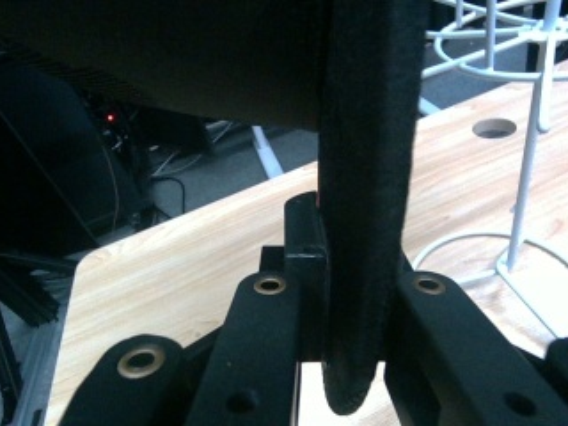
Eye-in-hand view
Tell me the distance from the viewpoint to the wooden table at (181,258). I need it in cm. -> Roughly 44.0 centimeters.
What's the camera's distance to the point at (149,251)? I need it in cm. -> Maybe 46.6 centimeters.
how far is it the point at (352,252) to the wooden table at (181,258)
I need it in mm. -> I'd say 397 millimeters.
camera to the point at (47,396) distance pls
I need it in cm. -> 104.8 centimeters or so.
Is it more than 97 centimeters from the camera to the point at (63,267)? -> yes
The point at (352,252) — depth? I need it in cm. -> I'd estimate 6.7 centimeters.
